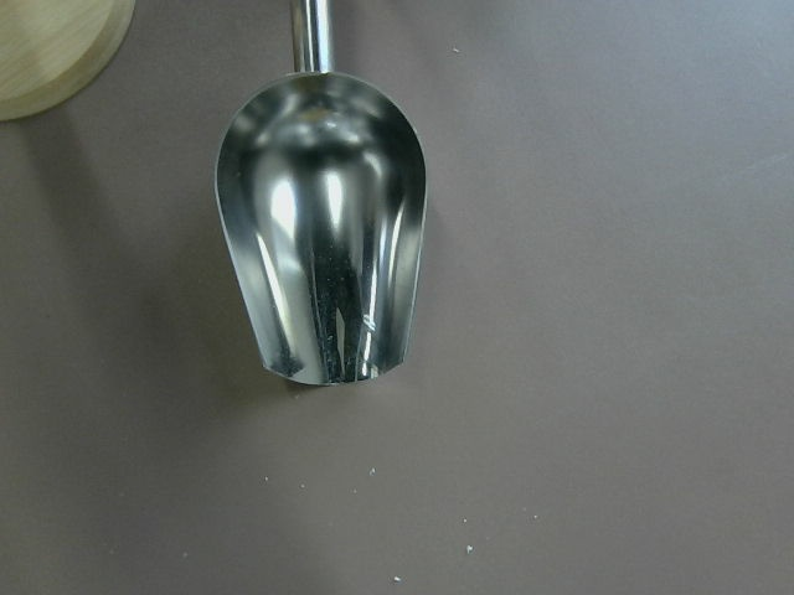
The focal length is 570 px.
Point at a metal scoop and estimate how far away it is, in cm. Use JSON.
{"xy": [320, 167], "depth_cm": 26.3}
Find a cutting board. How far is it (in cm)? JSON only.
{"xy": [56, 42], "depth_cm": 29.0}
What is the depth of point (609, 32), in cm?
31.7
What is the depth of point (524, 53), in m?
0.314
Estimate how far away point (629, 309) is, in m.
0.308
